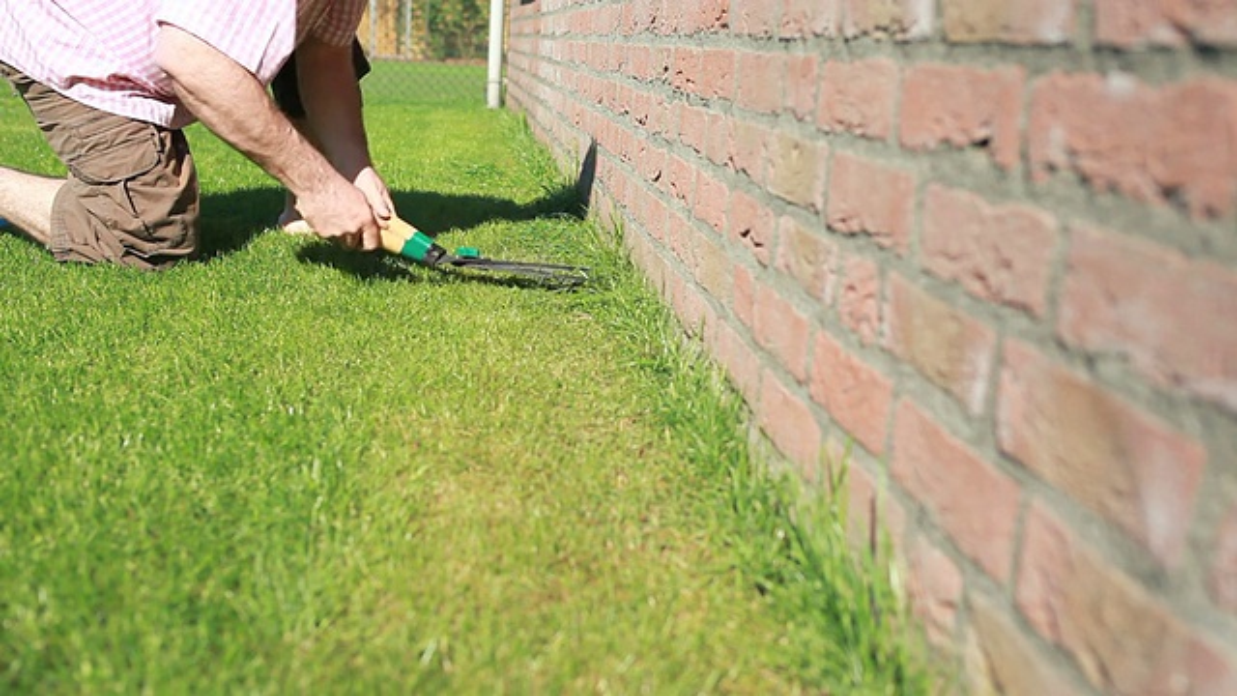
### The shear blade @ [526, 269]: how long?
0.15 m

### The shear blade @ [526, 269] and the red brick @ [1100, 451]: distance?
0.90 m

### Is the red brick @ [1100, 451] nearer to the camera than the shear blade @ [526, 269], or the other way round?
the red brick

